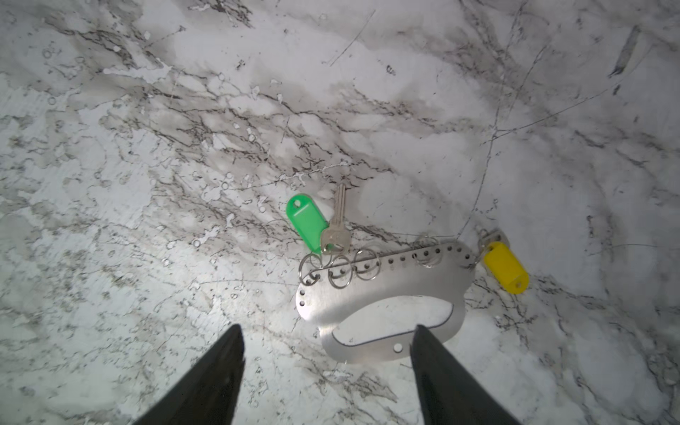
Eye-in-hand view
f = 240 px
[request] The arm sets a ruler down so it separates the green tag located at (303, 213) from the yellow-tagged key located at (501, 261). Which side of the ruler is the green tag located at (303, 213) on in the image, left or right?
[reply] left
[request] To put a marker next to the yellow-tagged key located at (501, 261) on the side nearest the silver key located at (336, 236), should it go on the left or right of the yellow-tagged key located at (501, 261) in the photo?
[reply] left
